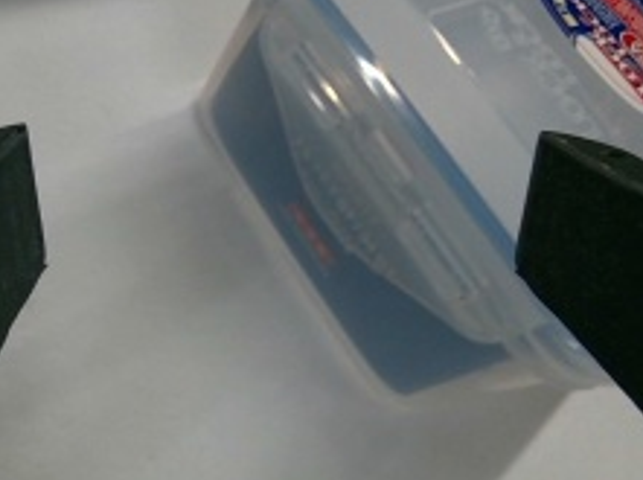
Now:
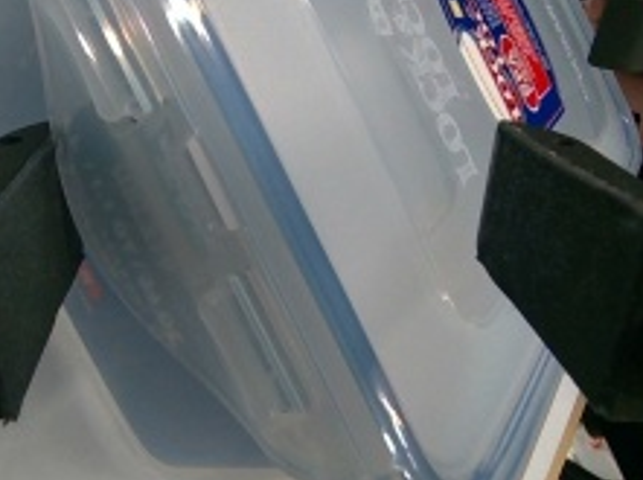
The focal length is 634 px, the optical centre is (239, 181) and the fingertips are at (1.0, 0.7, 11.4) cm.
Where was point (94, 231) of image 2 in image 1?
[325, 209]
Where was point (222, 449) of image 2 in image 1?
[447, 365]
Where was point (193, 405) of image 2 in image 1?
[415, 328]
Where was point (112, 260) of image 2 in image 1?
[337, 228]
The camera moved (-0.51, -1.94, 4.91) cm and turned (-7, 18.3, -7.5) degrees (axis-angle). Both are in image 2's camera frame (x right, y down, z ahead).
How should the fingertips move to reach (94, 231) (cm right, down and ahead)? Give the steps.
Match in image 1: (325, 209)
Lens distortion: small
Corrected for the turn = (325, 209) rotated by (7, -18.3, 7.5) degrees = (122, 129)
Parallax in y = 129 - 231 = -102 px
Pixels from centre = 129 - 181 = -52 px
Depth = (focal length · move down - pixels from centre · move ahead) / parallax = (634 · (-1.94) - (-52) · 4.91) / (-102) = (-1229.96 - (-255.32)) / (-102) = -974.64 / (-102) = 9.6 cm
Right of the camera = (x - centre x) · depth / focal length = (94 - 239) · 9.6 / 634 = -2.2 cm
Down from the camera = (y - centre y) · depth / focal length = (231 - 181) · 9.6 / 634 = 0.8 cm
Offset = (right, down, depth) - fingertips = (-2.2, 0.8, 9.6) - (1.0, 0.7, 11.4) = (-3.2, 0.1, -1.8) cm
Is that point where the fingertips would close? maybe
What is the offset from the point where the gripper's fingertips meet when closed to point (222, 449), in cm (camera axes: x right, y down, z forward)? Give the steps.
Match in image 1: (447, 365)
Lens distortion: small
Corrected for the turn = (447, 365) rotated by (7, -18.3, 7.5) degrees = (216, 288)
Parallax in y = 288 - 449 = -161 px
Pixels from centre = 288 - 181 = 107 px
Depth = (focal length · move down - pixels from centre · move ahead) / parallax = (634 · (-1.94) - 107 · 4.91) / (-161) = (-1229.96 - 525.37) / (-161) = -1755.33 / (-161) = 10.9 cm
Right of the camera = (x - centre x) · depth / focal length = (222 - 239) · 10.9 / 634 = -0.3 cm
Down from the camera = (y - centre y) · depth / focal length = (449 - 181) · 10.9 / 634 = 4.6 cm
Offset = (right, down, depth) - fingertips = (-0.3, 4.6, 10.9) - (1.0, 0.7, 11.4) = (-1.3, 3.9, -0.5) cm
Is that point where the fingertips would close? no
